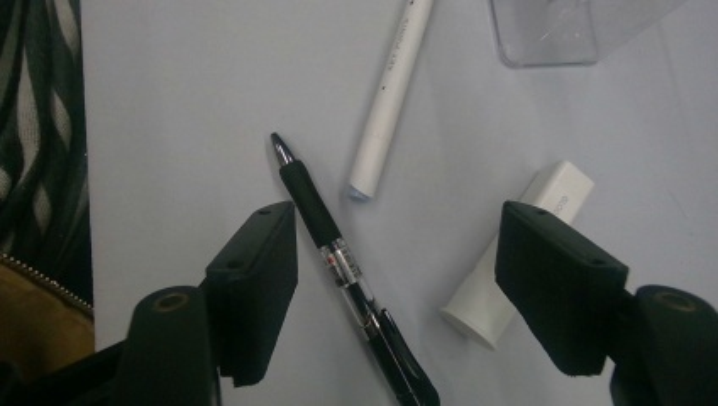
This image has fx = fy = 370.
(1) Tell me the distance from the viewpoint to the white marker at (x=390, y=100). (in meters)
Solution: About 0.167 meters
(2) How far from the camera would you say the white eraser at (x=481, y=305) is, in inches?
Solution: About 5.7 inches
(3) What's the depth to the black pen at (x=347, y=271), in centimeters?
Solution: About 15.3 centimeters
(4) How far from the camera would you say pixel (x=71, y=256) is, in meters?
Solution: About 0.202 meters
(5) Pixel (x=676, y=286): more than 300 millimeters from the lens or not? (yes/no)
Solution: No
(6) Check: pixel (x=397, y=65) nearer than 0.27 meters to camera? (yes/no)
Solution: Yes
